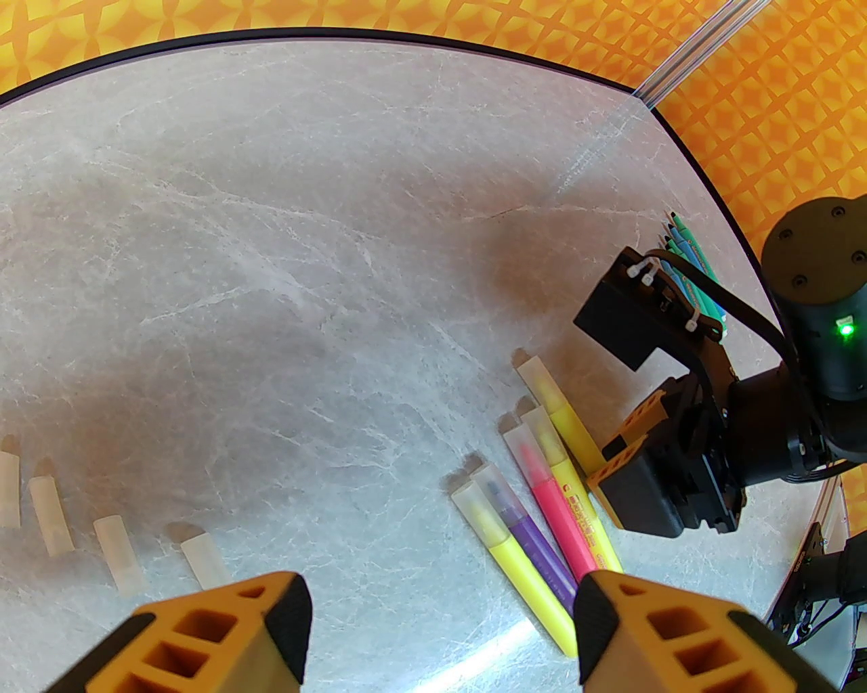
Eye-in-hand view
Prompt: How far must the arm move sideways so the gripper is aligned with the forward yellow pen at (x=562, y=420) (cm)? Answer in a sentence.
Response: Relative to the jaws, the side-to-side position of the forward yellow pen at (x=562, y=420) is 9 cm right.

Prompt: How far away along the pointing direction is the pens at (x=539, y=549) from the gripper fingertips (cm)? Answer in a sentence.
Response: The forward offset of the pens at (x=539, y=549) from the gripper's fingertips along the approach axis is 9 cm.

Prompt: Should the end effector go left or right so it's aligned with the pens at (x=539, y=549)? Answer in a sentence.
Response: To center on the pens at (x=539, y=549), the arm must translate right.

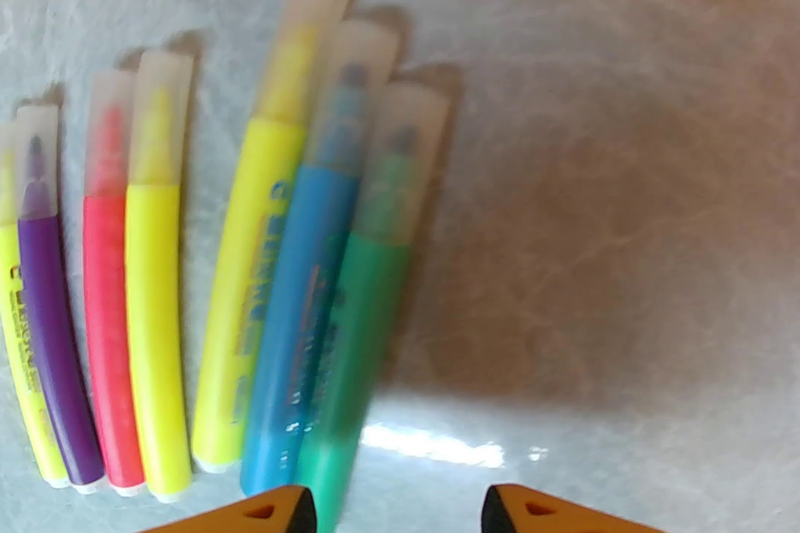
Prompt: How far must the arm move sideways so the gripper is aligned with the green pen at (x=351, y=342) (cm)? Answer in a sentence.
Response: Relative to the jaws, the side-to-side position of the green pen at (x=351, y=342) is 1 cm left.

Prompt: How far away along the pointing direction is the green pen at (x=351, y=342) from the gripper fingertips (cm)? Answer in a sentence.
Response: The forward offset of the green pen at (x=351, y=342) from the gripper's fingertips along the approach axis is 3 cm.

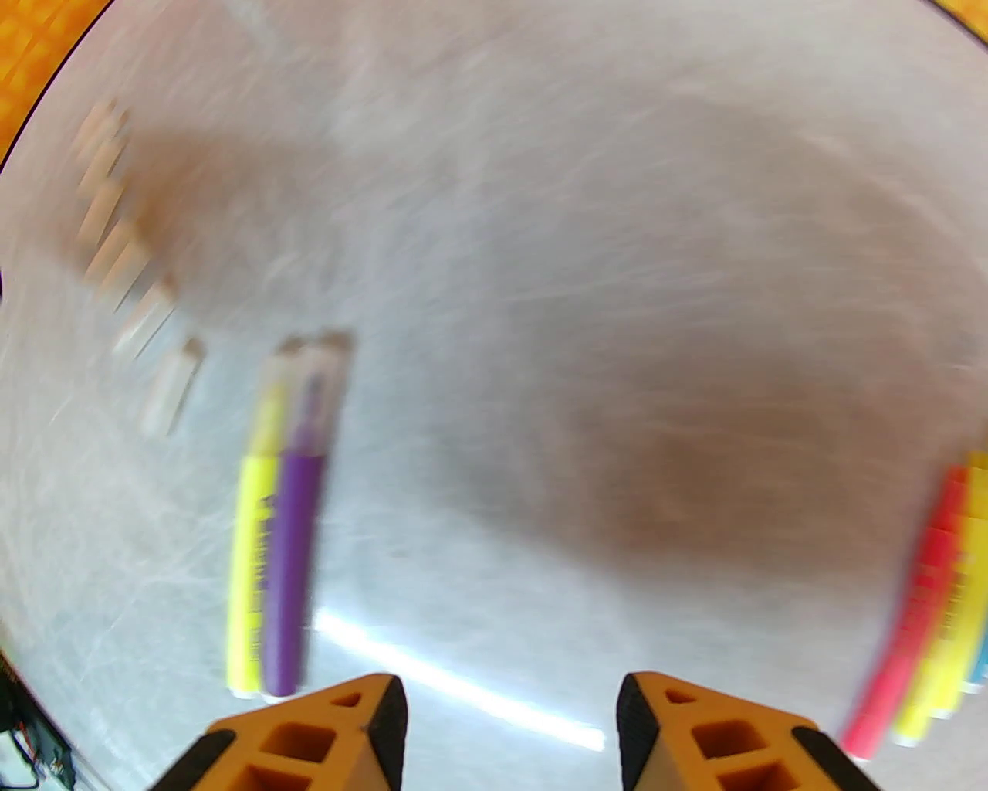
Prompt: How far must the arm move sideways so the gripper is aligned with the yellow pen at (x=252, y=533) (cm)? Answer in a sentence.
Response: Relative to the jaws, the side-to-side position of the yellow pen at (x=252, y=533) is 9 cm left.

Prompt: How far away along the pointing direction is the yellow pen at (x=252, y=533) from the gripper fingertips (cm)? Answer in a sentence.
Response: The forward offset of the yellow pen at (x=252, y=533) from the gripper's fingertips along the approach axis is 7 cm.

